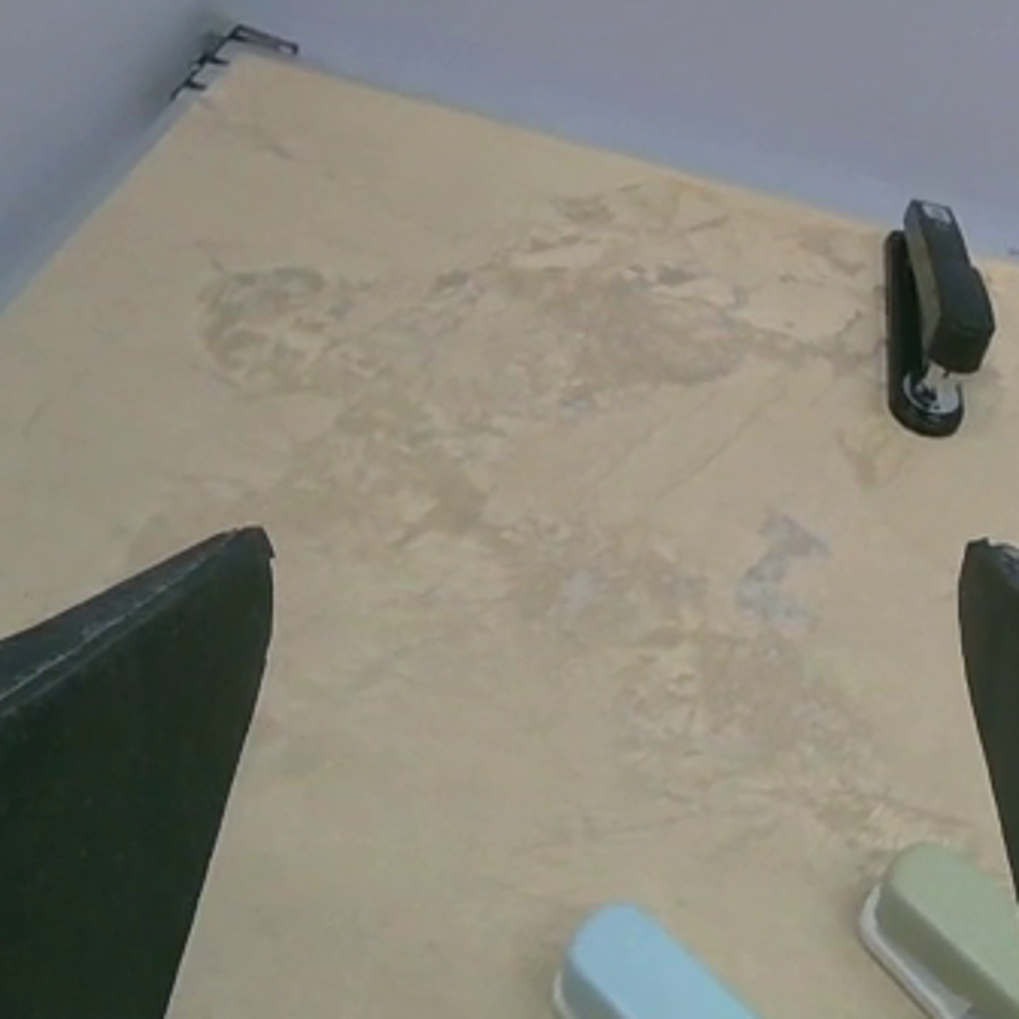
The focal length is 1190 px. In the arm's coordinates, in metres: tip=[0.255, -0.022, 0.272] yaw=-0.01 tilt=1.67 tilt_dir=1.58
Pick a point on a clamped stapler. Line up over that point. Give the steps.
Clamped stapler: pixel (941, 326)
Going straight down, the gripper lands: below the image
Offset right in the image: about 0.173 m
Offset up in the image: about 0.321 m
Image right, in the arm's axes = (cos(yaw), sin(yaw)) = (cos(-0.01), sin(-0.01)) = (1.000, -0.010)
Image up, in the arm's axes = (-sin(yaw), cos(yaw)) = (0.010, 1.000)
Move = offset right * image right + offset up * image up = 0.173 * (1.000, -0.010) + 0.321 * (0.010, 1.000) = (0.176, 0.319) m
New position = tip + move = (0.255, -0.022) + (0.176, 0.319) = (0.431, 0.297) m
Distance to move = sqrt(0.176^2 + 0.319^2) = 0.364 m
Lined up before the move (within 0.02 m)? 0.364 >= 0.02, so no
